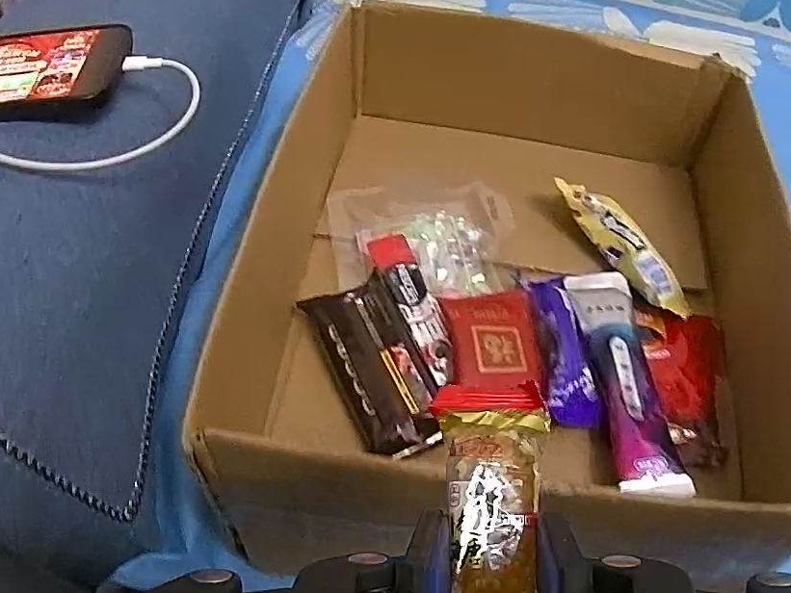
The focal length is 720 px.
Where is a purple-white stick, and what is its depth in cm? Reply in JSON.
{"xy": [632, 385], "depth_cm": 38.5}
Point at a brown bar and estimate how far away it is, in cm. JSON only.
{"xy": [362, 375], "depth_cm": 37.0}
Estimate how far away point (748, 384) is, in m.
0.391
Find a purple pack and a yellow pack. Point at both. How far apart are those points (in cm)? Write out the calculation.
Purple pack: at (565, 356), depth ≈ 38.1 cm
Yellow pack: at (618, 236), depth ≈ 44.4 cm
Difference in the image plane ≈ 8.6 cm
Depth difference = 44.4 − 38.1 = 6.3 cm
Total distance = √(difference in the image plane² + depth difference²) = √(8.6² + 6.3²) = 10.7 cm
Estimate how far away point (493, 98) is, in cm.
49.9
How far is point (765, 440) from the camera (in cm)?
36.0
